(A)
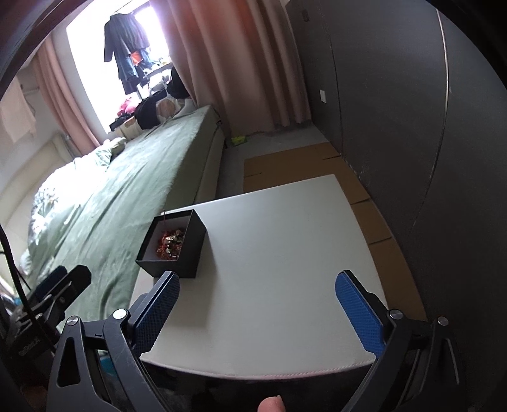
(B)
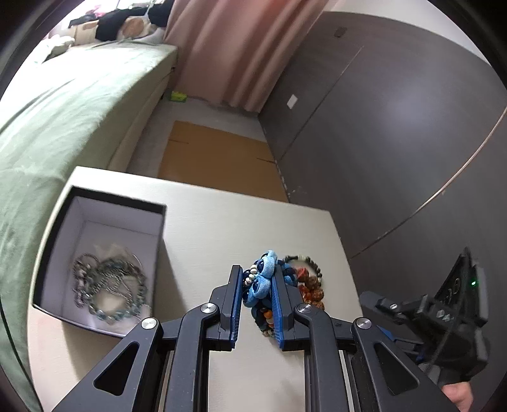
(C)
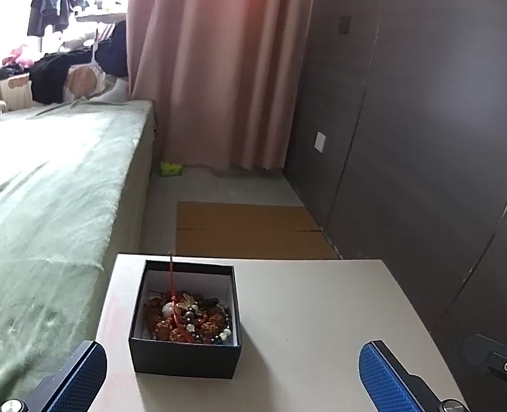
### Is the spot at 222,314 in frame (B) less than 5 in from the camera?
yes

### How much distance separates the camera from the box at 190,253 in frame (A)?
12.3 in

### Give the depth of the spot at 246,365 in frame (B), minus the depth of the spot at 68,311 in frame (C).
-5.6 in

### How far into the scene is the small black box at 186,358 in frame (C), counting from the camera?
9.6 in

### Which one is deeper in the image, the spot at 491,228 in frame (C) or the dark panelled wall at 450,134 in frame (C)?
the dark panelled wall at 450,134 in frame (C)

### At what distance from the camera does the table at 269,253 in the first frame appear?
12.2 in

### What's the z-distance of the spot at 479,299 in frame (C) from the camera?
21.9 in

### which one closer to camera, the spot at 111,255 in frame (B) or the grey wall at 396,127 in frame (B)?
the spot at 111,255 in frame (B)

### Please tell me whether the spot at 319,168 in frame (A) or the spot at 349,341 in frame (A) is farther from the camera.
the spot at 319,168 in frame (A)

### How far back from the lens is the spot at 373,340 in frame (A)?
2.3 in

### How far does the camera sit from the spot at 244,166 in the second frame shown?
41.4 in

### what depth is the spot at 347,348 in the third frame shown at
12.8 in

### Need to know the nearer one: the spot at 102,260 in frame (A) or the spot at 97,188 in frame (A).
the spot at 102,260 in frame (A)

